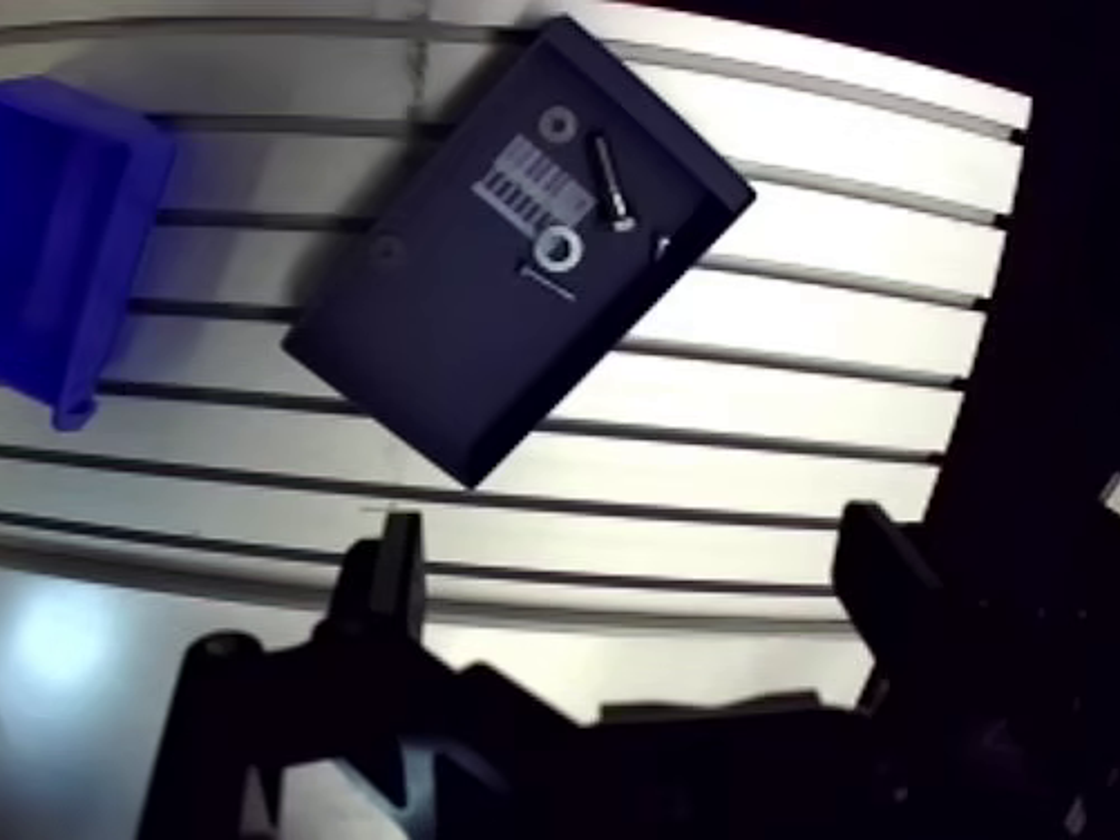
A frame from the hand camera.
Question: 50 mm of clearance, enough for the dark tray at (454, 358)?
Answer: No

Question: If I'm looking through this camera, how far away is the dark tray at (454, 358)? Reply in plain English.
Answer: Roughly 442 mm.

